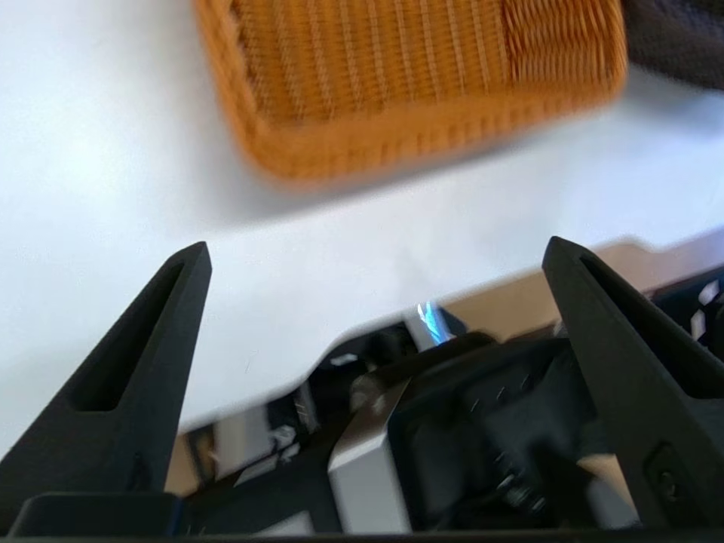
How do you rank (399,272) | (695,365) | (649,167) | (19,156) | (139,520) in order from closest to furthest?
(139,520)
(695,365)
(19,156)
(399,272)
(649,167)

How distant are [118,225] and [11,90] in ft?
0.313

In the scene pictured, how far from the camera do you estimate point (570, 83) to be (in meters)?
0.367

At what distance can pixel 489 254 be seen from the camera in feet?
1.391

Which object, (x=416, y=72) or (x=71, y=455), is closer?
(x=71, y=455)

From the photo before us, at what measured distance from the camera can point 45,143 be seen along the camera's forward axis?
287 mm

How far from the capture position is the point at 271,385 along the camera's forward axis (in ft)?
1.165

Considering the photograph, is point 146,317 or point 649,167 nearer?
point 146,317

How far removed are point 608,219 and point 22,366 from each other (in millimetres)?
497

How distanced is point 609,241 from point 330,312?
0.960 feet

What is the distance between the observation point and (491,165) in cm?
41.7

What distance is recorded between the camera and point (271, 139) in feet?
0.935

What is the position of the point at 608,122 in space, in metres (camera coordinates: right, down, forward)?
(0.233, -0.141, 0.466)

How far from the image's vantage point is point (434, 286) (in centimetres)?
40.4

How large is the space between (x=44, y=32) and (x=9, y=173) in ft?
0.284

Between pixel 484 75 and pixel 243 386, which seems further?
pixel 484 75

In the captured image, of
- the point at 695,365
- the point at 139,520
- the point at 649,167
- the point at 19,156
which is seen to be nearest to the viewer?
the point at 139,520

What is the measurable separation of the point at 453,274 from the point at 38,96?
0.317 m

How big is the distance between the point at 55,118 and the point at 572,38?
1.168 feet

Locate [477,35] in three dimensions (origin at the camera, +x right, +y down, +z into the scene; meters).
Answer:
(0.093, -0.191, 0.396)

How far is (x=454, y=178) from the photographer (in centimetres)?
40.4

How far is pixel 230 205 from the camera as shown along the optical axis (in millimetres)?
334

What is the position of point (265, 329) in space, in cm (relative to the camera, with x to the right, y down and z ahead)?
(-7.0, 4.2, 35.0)
